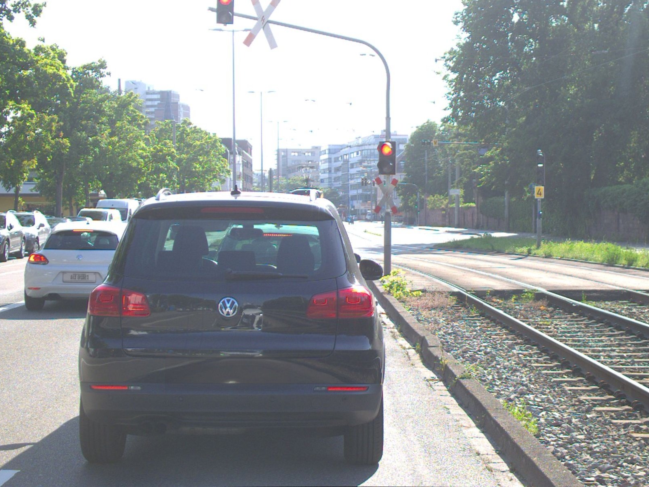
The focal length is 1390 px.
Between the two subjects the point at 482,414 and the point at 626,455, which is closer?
the point at 626,455

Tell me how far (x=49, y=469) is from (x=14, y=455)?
23.8 inches

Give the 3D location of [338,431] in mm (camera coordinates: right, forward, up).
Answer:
(75, 7740, -1040)

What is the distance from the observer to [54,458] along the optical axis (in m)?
8.69

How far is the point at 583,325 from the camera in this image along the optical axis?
1953 cm

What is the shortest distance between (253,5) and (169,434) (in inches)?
927

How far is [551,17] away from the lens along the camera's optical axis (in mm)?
71190

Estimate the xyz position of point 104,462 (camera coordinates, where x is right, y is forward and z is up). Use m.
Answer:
(-1.29, 8.15, -1.27)

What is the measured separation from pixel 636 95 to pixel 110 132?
2738 centimetres

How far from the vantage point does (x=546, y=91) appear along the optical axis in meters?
73.5

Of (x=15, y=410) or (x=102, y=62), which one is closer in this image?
(x=15, y=410)

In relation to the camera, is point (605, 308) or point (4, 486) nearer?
point (4, 486)

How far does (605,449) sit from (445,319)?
11.0 metres

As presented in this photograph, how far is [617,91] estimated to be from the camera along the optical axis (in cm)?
7057

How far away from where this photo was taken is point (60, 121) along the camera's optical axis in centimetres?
6377

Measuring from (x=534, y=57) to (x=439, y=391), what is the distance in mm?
66563

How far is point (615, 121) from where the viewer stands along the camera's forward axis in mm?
67517

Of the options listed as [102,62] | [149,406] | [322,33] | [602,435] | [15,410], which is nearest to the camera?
[149,406]

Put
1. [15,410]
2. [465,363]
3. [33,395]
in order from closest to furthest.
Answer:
[15,410] → [33,395] → [465,363]

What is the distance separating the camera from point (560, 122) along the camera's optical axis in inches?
2767

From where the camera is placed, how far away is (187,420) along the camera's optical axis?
7646mm

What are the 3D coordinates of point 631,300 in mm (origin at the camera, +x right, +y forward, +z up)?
(5548, 25082, -1012)

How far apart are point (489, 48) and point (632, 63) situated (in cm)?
1024
